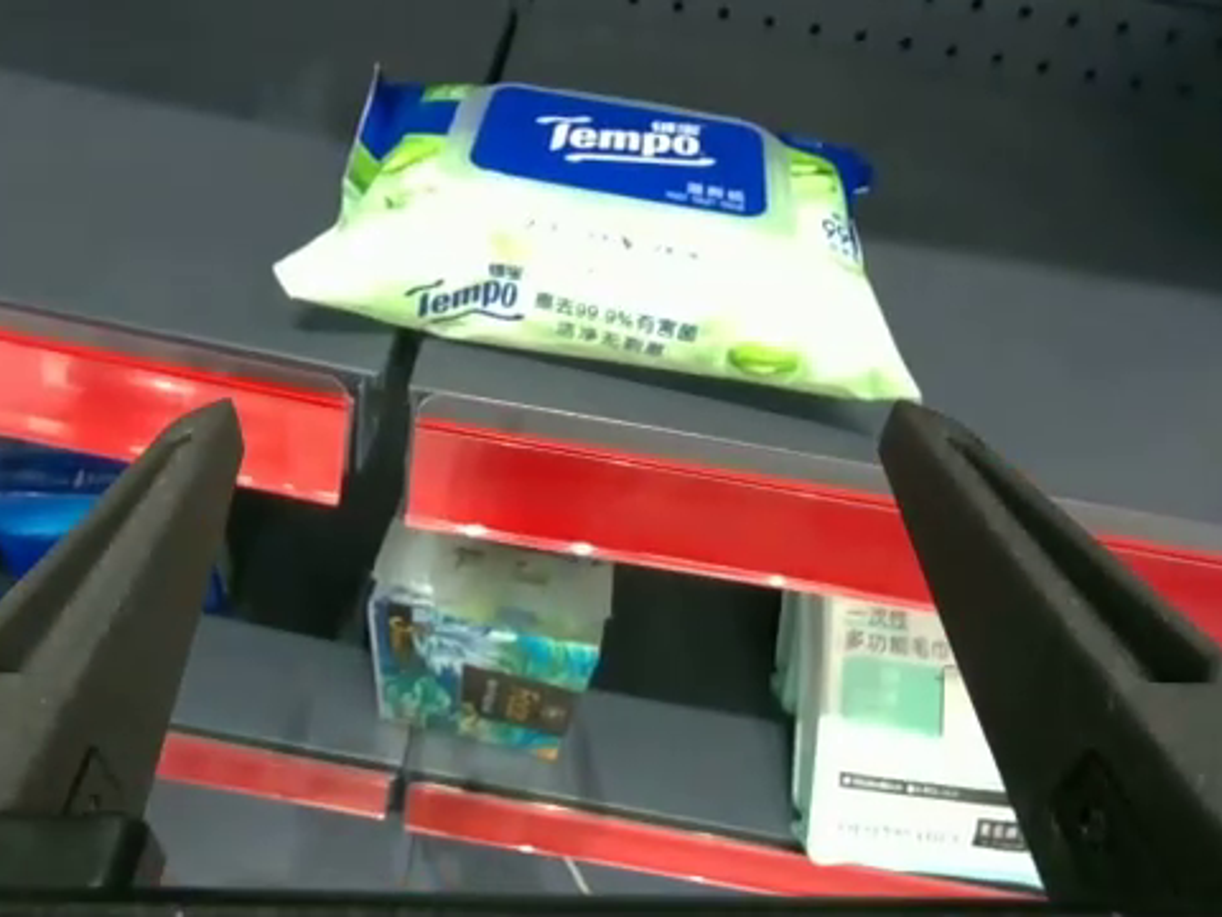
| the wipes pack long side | 179 mm |
